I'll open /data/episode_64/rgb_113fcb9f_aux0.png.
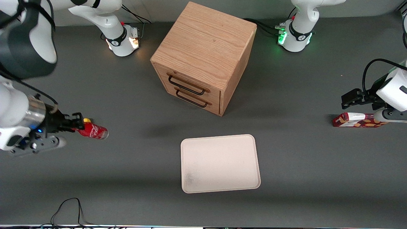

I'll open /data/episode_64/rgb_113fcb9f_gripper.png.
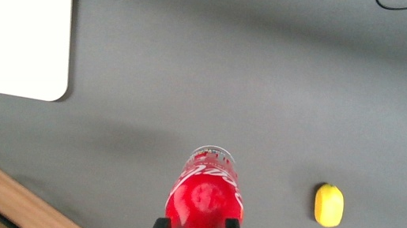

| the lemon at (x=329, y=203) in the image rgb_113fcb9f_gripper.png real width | 55mm |
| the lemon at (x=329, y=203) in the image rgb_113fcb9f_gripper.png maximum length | 82mm |
